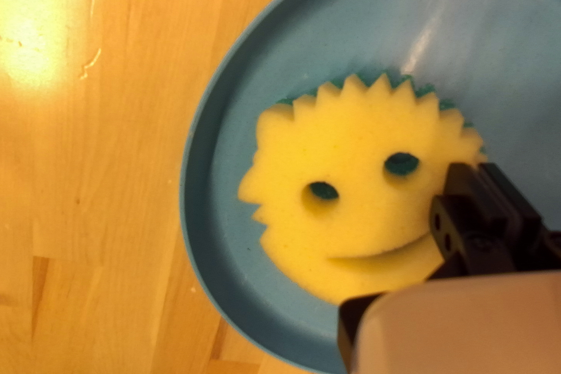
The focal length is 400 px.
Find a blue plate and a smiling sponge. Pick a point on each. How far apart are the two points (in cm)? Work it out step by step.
Blue plate: pixel (553, 105), depth ≈ 20.4 cm
Smiling sponge: pixel (351, 157), depth ≈ 15.3 cm
Gap across the image ≈ 11.4 cm
Depth gap = 20.4 − 15.3 = 5.1 cm
Distance = √(gap across the image² + depth gap²) = √(11.4² + 5.1²) = 12.5 cm
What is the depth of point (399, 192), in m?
0.16
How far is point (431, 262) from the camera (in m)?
0.17
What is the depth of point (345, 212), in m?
0.16
